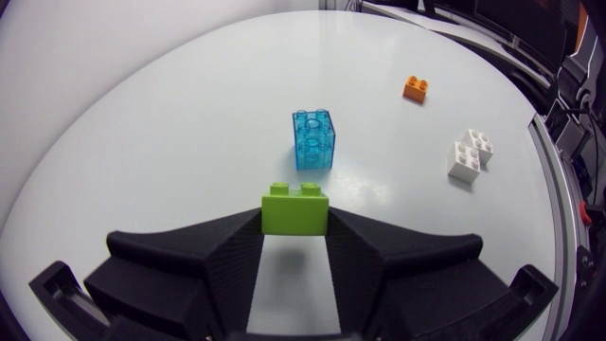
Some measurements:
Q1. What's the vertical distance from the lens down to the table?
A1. 14.7 centimeters.

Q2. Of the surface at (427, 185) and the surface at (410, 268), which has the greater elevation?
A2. The surface at (410, 268).

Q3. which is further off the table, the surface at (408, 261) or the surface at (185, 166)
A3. The surface at (408, 261).

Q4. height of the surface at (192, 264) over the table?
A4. 10.2 centimeters.

